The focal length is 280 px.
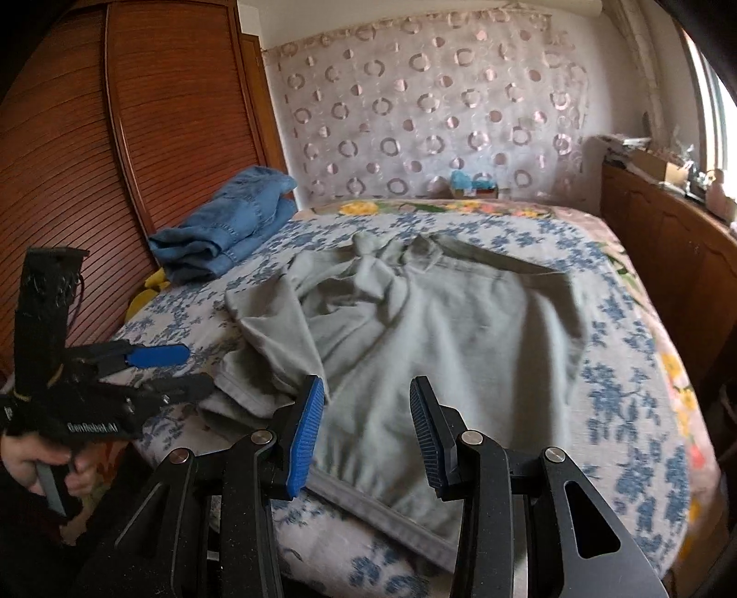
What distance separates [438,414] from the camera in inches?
3.61

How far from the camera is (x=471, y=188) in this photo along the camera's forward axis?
175.9 cm

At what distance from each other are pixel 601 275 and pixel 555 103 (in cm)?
200.0

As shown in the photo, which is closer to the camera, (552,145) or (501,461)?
(501,461)

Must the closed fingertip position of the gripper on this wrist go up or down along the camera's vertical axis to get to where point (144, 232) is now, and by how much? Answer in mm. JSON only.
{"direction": "up", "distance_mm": 314}

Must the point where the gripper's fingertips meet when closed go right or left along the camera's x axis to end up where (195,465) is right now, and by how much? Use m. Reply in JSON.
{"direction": "left", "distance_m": 0.050}

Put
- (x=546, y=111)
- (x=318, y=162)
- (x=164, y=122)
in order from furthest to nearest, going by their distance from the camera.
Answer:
(x=318, y=162), (x=546, y=111), (x=164, y=122)

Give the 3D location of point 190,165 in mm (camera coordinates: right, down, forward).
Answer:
(-673, -578, 836)

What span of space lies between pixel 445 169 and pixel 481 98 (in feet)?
2.113

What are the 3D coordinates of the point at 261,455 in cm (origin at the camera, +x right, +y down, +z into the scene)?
(-2.9, 3.8, 6.9)

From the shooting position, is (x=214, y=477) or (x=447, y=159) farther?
(x=447, y=159)

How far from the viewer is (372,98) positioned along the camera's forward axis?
1.697 metres

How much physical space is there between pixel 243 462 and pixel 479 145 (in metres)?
2.254

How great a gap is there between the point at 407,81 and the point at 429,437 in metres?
2.276

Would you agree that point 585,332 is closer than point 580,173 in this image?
Yes

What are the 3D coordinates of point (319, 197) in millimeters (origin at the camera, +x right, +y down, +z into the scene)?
(-412, -1053, 2377)

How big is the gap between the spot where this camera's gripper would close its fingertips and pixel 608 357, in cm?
23.7

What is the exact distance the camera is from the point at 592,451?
13.9 centimetres

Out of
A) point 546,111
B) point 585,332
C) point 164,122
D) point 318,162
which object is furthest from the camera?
point 318,162

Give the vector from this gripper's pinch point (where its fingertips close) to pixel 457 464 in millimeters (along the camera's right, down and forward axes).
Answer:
(24, 5, -60)

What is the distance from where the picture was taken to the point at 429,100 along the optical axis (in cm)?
160.0

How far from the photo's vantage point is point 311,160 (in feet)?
7.141

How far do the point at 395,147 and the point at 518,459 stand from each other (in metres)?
2.277

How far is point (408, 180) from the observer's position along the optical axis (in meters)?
2.050

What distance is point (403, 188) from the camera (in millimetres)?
2105

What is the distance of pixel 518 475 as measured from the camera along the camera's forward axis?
6.4 centimetres

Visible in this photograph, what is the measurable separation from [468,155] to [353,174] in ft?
3.078
